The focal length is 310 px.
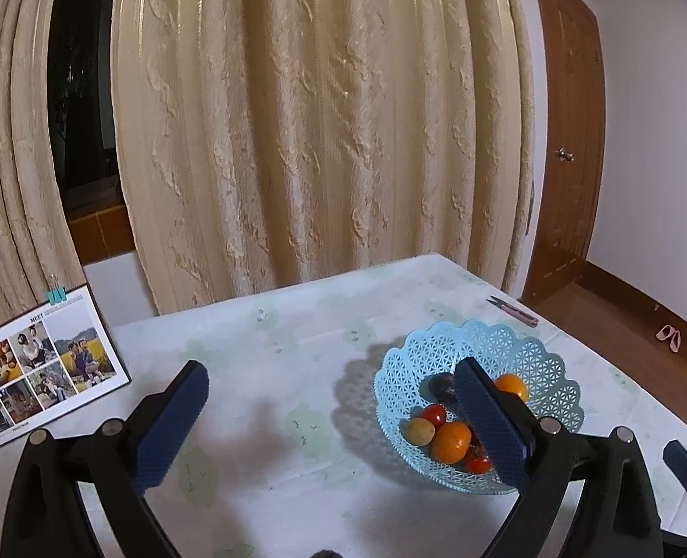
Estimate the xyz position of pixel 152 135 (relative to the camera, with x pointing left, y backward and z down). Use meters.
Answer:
(0.384, -0.482, -0.291)

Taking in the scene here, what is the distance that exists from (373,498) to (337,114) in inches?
26.74

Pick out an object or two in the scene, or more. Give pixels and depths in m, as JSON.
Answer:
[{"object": "basket", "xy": [549, 359], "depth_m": 0.279}, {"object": "orange", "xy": [451, 441], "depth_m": 0.227}, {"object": "white tablecloth", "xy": [284, 344], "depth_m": 0.401}]

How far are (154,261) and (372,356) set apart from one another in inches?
19.41

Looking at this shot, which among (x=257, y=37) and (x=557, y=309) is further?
(x=557, y=309)

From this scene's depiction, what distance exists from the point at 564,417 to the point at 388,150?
72.9 cm

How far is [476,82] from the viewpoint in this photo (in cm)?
73.6

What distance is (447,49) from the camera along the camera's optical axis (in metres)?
0.640

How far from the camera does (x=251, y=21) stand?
46.3cm

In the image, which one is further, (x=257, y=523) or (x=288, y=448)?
(x=288, y=448)

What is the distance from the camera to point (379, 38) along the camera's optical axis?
60.1 centimetres

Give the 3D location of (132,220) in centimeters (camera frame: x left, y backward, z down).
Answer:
(39.6, -47.3, -10.9)

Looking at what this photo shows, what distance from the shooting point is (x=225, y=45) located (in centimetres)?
40.4

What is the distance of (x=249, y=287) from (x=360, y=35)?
1.936ft

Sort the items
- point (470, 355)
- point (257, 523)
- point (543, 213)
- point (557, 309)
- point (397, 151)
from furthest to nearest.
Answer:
point (557, 309)
point (543, 213)
point (397, 151)
point (470, 355)
point (257, 523)

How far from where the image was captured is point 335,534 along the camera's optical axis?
0.185 meters

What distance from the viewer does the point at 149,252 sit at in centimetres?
54.4

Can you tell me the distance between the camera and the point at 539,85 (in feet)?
3.157
